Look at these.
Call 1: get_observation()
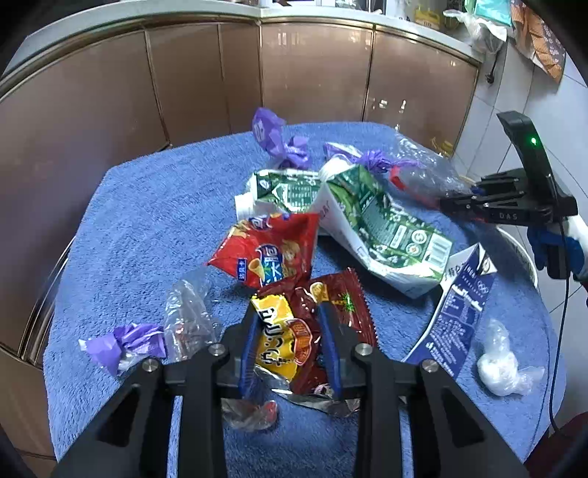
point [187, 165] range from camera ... 0.297 metres.
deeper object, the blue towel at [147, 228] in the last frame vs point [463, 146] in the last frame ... Point [463, 146] in the last frame.
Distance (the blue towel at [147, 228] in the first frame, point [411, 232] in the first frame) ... 0.268 metres.
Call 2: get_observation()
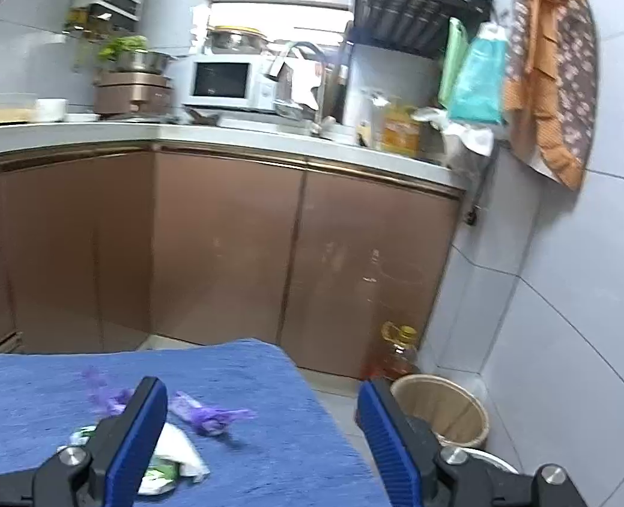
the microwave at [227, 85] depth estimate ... 1.458 metres.
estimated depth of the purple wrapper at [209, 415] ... 0.389 metres.
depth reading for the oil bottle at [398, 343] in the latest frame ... 1.024 metres.
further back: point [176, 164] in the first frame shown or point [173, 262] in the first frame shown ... Point [176, 164] in the first frame shown.
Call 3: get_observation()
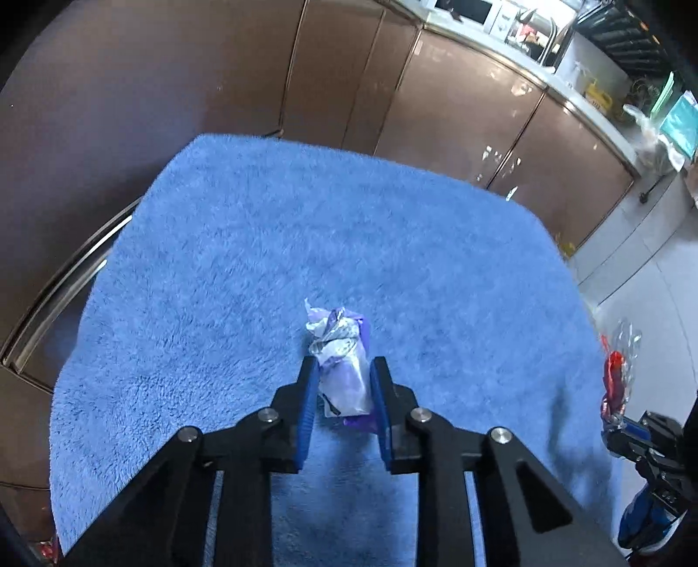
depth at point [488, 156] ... 0.755 metres.
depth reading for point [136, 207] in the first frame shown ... 0.245 metres.
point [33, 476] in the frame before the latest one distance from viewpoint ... 0.055 metres.
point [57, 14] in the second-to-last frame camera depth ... 0.948 metres.
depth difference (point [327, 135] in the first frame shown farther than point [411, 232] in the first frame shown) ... 0.188 metres.
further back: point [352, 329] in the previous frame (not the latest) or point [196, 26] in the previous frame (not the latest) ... Point [196, 26] in the previous frame (not the latest).
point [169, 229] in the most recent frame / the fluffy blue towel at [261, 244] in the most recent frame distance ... 0.090 metres.
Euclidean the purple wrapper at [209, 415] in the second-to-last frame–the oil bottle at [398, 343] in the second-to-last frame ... 0.738 metres.
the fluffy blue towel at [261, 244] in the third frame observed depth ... 0.212 metres.
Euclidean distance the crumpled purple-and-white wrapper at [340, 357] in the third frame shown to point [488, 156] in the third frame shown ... 0.959 metres.
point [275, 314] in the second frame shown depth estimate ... 1.152 metres.
